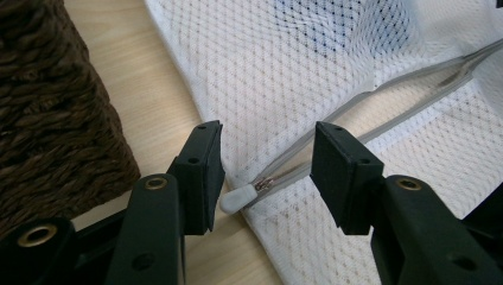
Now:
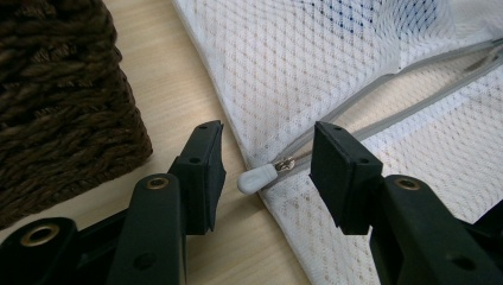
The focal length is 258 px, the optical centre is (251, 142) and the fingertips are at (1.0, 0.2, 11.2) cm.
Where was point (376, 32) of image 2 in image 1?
[349, 55]
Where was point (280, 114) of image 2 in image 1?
[260, 137]
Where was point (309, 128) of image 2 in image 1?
[286, 149]
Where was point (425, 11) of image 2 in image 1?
[396, 32]
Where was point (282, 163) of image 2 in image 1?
[262, 183]
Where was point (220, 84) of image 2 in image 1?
[203, 110]
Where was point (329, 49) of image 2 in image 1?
[305, 73]
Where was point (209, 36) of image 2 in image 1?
[192, 65]
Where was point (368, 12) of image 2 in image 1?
[340, 37]
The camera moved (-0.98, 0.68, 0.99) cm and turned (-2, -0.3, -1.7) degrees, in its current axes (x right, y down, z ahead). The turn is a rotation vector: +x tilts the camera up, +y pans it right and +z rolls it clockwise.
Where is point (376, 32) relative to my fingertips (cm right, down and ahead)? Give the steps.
Same point in image 1: (349, 55)
Lens distortion: small, but there's too little parallax to triangulate reliably
Estimated depth ≈ 18.2 cm
Right of the camera = (x - centre x) * depth / focal length = (376 - 251) * 18.2 / 258 = 8.8 cm
Down from the camera = (y - centre y) * depth / focal length = (32 - 142) * 18.2 / 258 = -7.8 cm
From the fingertips = (right, down, depth) - fingertips = (8.8, -7.8, 18.2) - (1.0, 0.2, 11.2) = (7.8, -8.0, 7.0) cm
Would closing now pinch that exact spot? no
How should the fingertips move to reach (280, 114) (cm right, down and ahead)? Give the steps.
Same point in image 1: (260, 137)
Lens distortion: small
Corrected for the turn = (260, 137) rotated by (2, 0.3, 1.7) degrees = (262, 128)
Disparity in x = 262 - 280 = -18 px
Pixels from centre = 262 - 251 = 11 px
Depth = (focal length * move right - pixels from centre * move ahead) / disparity = (258 * (-0.98) - 11 * 0.99) / (-18) = (-252.84 - 10.89) / (-18) = -263.73 / (-18) = 14.7 cm
Right of the camera = (x - centre x) * depth / focal length = (280 - 251) * 14.7 / 258 = 1.7 cm
Down from the camera = (y - centre y) * depth / focal length = (114 - 142) * 14.7 / 258 = -1.6 cm
From the fingertips = (right, down, depth) - fingertips = (1.7, -1.6, 14.7) - (1.0, 0.2, 11.2) = (0.7, -1.8, 3.5) cm
Would closing now pinch that exact spot? no
